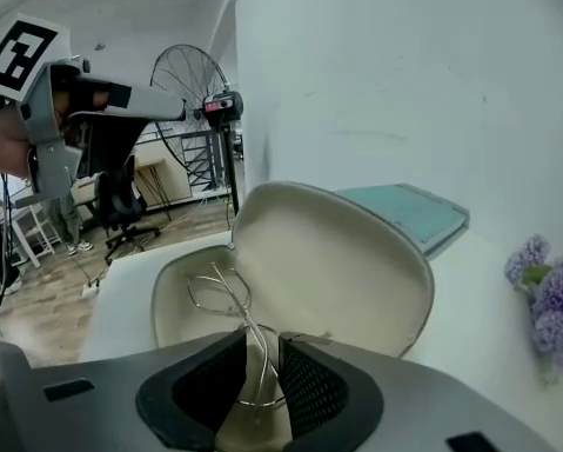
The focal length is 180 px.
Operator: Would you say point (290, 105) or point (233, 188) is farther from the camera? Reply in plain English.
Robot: Comparing how far point (290, 105) and point (233, 188) are from the camera, the farther is point (233, 188).
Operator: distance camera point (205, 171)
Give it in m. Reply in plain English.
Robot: Point (205, 171) appears at a camera distance of 2.56m.
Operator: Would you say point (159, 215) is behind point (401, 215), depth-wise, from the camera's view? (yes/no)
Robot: yes
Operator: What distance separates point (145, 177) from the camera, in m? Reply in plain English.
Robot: From where the picture was taken, point (145, 177) is about 1.79m away.
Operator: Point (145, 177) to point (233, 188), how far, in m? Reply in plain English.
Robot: Point (145, 177) and point (233, 188) are 1.57m apart.
